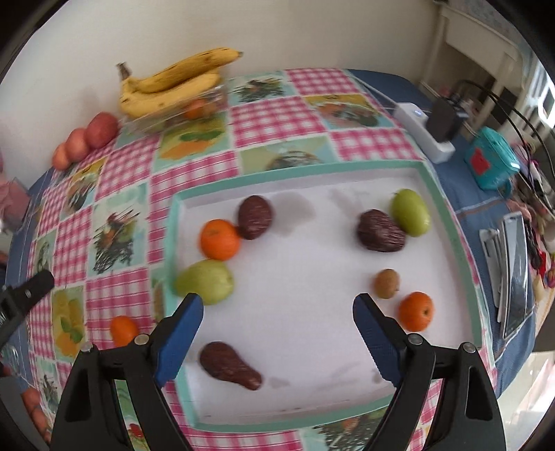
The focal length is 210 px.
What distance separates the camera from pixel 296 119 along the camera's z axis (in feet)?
0.851

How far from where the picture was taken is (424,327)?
13.8 cm

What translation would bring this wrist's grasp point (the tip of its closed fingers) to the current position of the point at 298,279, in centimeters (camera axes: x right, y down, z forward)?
(1.8, -0.1, 5.6)

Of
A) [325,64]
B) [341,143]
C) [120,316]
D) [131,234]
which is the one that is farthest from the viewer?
[325,64]

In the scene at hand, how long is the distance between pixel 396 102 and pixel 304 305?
36.1 centimetres

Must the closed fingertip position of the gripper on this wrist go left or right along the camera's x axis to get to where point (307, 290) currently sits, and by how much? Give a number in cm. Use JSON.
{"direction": "right", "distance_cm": 2.6}

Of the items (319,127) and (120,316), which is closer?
(120,316)

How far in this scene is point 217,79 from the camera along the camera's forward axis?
249 millimetres

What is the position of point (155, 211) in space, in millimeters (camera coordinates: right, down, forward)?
(-144, -32, 224)

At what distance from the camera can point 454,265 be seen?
0.552 feet

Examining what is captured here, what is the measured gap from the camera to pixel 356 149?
0.234 metres

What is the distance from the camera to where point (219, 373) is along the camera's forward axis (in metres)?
0.133

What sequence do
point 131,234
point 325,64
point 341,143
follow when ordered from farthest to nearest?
point 325,64 → point 341,143 → point 131,234

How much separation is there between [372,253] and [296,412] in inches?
6.44

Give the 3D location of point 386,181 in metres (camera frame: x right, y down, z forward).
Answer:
(0.129, -0.066, 0.219)

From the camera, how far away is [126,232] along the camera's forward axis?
0.217 meters

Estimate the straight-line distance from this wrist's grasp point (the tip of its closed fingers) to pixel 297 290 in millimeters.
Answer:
55

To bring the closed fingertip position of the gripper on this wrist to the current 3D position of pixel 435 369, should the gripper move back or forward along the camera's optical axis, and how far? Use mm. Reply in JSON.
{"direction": "back", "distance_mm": 77}

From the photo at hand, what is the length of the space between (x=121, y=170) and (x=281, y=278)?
29.0cm

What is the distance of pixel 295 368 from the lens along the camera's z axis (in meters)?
0.156

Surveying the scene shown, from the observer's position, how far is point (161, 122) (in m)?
0.253

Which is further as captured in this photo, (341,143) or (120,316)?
(341,143)

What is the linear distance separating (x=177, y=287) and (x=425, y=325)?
0.705 feet

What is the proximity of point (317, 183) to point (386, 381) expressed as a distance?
211mm

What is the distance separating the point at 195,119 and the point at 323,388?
384 millimetres

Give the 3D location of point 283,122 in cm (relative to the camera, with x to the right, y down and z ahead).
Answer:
(1.0, -15.8, 25.8)

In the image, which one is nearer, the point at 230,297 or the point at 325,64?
the point at 230,297
